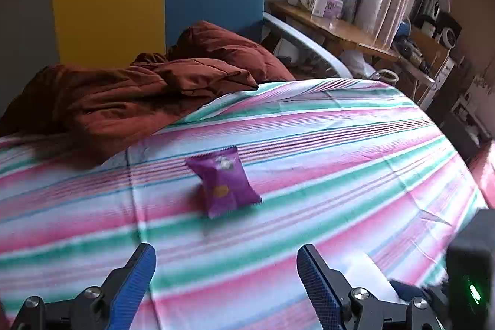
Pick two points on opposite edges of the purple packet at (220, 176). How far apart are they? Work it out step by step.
True size ~ 6.1 cm
Edge pixels: (211, 151), (234, 210)
Size in the image = sqrt((234 - 211)**2 + (210 - 151)**2) = 63 px
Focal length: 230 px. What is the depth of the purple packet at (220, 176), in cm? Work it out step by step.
Distance from the camera = focal length * true size / size in the image = 230 * 6.1 / 63 = 22.3 cm
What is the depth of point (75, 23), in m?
0.476
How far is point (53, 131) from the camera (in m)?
0.233
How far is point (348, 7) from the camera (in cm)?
92.9
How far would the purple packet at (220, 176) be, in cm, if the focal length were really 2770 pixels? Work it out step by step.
Distance from the camera = focal length * true size / size in the image = 2770 * 6.1 / 63 = 268.2 cm
